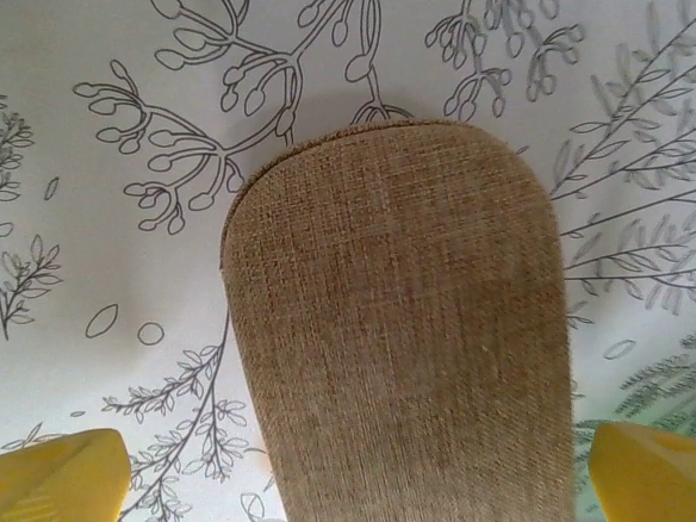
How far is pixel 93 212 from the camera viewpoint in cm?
10.0

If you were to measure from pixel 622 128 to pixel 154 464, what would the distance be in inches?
5.55

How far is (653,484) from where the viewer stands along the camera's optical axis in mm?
74

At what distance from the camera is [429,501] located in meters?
0.09

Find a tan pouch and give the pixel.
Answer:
(397, 319)

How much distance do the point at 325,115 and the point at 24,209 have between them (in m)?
0.07

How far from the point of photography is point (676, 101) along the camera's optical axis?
0.10 metres

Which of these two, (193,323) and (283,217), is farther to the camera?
(193,323)

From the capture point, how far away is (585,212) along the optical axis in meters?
0.11

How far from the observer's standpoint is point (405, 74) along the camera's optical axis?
9.4 centimetres

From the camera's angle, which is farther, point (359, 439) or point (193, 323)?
point (193, 323)

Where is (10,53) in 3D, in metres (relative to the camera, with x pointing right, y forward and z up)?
(-0.064, 0.088, 0.039)

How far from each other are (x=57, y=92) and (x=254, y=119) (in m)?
0.04

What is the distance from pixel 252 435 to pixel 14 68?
9.7 cm

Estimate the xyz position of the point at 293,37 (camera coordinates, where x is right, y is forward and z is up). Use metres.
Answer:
(-0.011, 0.091, 0.043)

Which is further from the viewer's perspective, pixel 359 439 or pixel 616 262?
pixel 616 262

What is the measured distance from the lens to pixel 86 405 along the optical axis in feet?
0.38

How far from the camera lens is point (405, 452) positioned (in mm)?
89
